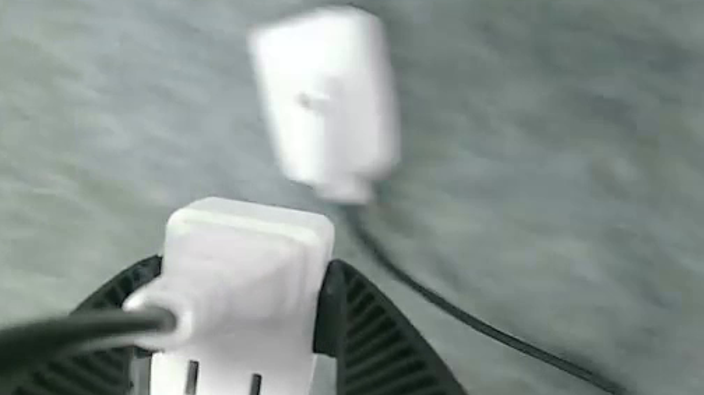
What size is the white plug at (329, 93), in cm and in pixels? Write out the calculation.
Physical size ≈ 6.4 cm
Edge pixels: (310, 12), (355, 202)
Size in pixels = √((355 - 310)² + (202 - 12)²) = 195 px
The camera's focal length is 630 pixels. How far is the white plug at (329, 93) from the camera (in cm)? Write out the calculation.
Distance from the camera = focal length · physical size / size in pixels = 630 · 6.4 / 195 = 20.7 cm
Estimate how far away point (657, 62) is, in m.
0.20
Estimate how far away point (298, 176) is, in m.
0.20
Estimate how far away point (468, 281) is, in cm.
21.6
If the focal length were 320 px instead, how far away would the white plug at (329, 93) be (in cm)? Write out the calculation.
Distance from the camera = focal length · physical size / size in pixels = 320 · 6.4 / 195 = 10.5 cm
